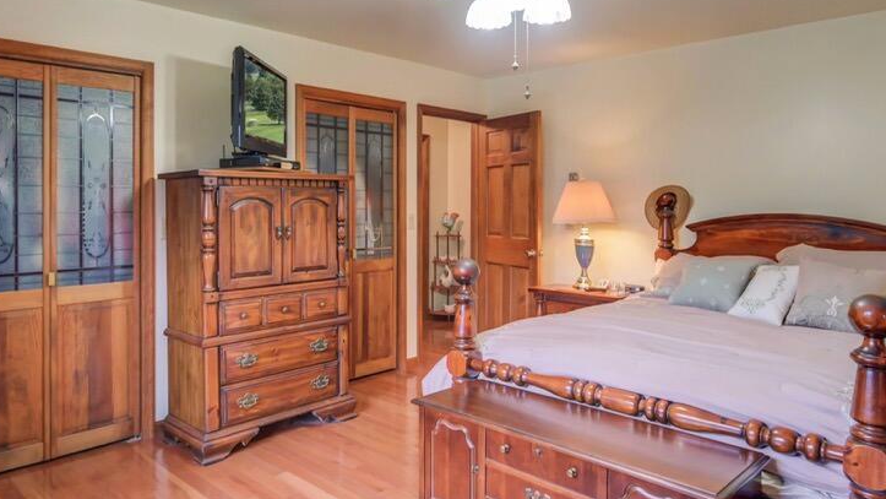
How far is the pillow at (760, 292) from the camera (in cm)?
322.0
